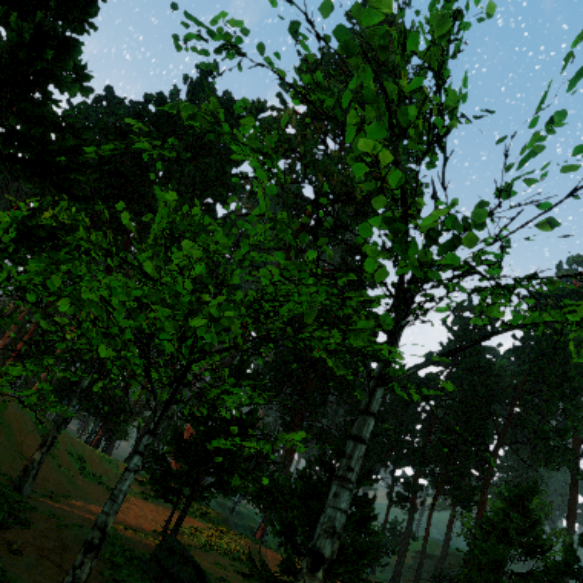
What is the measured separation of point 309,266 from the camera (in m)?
9.96

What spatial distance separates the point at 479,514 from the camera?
54054 mm

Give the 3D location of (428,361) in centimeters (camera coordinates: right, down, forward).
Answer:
(267, 142, 966)

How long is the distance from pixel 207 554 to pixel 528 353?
5630 centimetres

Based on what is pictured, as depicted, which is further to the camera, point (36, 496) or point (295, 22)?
point (36, 496)

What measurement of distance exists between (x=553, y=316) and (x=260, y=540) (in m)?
33.2

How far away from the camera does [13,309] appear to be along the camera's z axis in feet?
145

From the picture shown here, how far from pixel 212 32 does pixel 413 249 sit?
5619mm

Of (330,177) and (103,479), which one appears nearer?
(103,479)

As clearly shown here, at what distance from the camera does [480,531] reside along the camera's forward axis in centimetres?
3289

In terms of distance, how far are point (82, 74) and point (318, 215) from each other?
379 inches

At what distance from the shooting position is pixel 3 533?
1022cm

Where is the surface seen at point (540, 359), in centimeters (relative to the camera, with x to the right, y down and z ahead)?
(3159, 910, 6375)

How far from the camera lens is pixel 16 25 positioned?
11.7 m

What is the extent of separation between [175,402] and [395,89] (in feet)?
20.1

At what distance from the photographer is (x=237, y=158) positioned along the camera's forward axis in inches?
327

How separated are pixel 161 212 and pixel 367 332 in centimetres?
373

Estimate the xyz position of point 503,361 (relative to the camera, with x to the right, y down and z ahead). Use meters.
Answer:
(29.10, 10.03, 68.62)

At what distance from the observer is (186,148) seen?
151 ft

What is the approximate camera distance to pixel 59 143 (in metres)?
13.2

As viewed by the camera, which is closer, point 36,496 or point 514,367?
point 36,496

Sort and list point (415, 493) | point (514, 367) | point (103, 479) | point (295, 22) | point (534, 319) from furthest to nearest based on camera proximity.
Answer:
point (514, 367)
point (415, 493)
point (103, 479)
point (295, 22)
point (534, 319)

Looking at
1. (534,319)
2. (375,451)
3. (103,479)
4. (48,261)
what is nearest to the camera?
(48,261)
